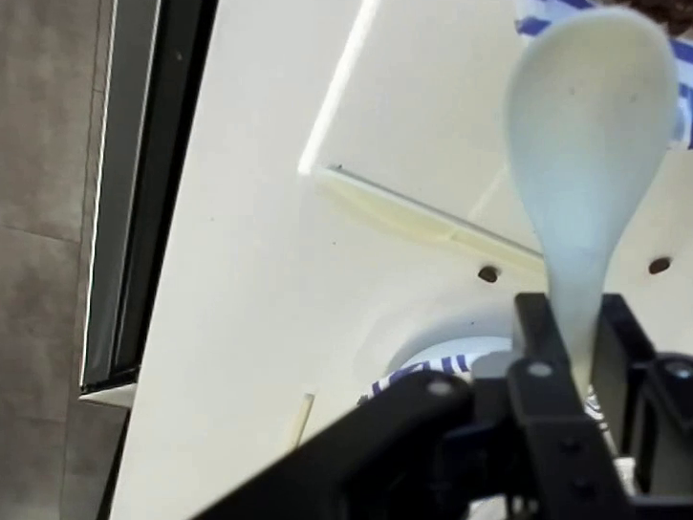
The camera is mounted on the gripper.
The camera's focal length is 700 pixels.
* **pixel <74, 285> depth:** 1.825 metres
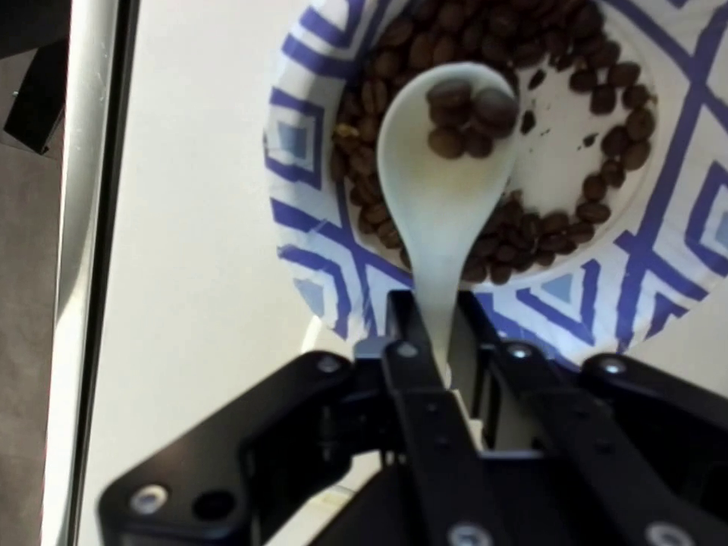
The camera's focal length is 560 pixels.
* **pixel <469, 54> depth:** 0.177 metres
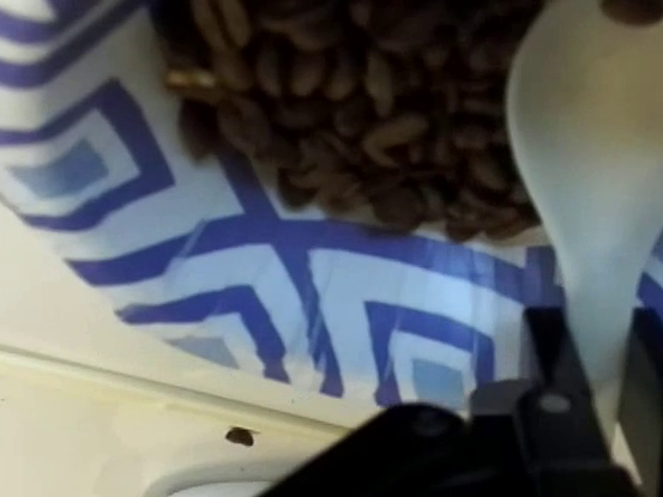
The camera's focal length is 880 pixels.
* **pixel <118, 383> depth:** 0.280 metres
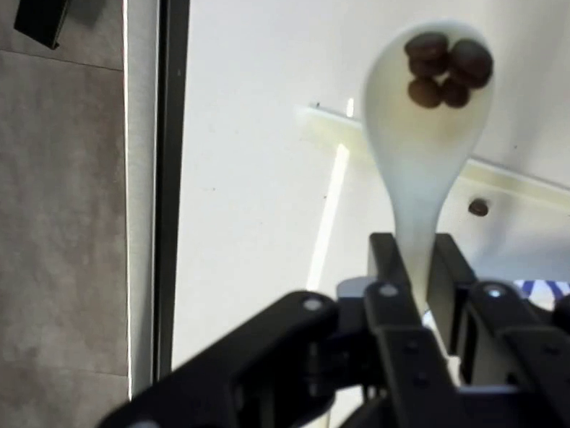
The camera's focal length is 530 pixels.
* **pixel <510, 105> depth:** 0.233 metres
